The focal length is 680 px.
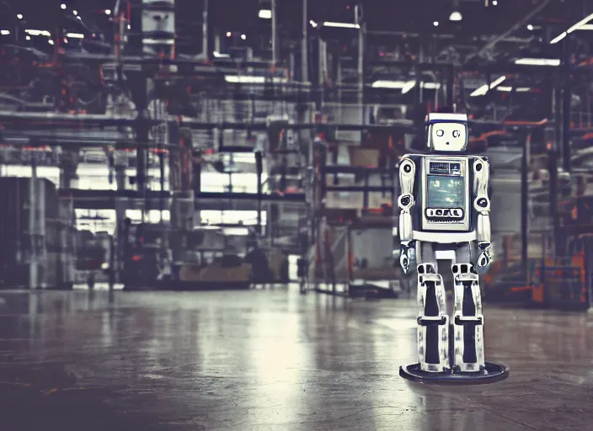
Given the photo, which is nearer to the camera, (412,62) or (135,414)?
(135,414)

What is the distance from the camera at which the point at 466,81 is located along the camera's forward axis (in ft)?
59.9

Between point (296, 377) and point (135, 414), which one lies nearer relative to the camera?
point (135, 414)

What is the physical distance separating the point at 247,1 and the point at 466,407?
13794 millimetres

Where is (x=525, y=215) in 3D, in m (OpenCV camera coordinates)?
(4.97, 0.01, 14.82)

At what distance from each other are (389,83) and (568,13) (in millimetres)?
4824

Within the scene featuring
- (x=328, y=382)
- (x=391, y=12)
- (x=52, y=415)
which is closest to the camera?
(x=52, y=415)

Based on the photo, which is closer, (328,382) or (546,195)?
(328,382)

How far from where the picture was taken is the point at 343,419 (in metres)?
4.16

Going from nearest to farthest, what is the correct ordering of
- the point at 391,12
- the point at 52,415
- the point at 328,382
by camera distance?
the point at 52,415, the point at 328,382, the point at 391,12

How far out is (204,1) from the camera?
55.5 feet

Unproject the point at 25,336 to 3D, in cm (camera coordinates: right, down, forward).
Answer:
(-328, 147, 827)

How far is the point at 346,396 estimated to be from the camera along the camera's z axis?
4.86m

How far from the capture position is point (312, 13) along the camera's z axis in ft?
55.0

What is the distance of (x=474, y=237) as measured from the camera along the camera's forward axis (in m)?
5.72

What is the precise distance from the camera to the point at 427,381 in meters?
5.38

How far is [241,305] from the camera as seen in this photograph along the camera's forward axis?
43.0 ft

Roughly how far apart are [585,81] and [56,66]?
12717 mm

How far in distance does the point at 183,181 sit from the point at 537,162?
892cm

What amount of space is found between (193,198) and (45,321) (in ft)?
26.5

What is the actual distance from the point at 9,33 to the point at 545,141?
13.8 metres

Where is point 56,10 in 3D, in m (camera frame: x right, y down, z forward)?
(-5.87, -5.01, 16.67)

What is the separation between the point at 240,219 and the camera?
18141mm
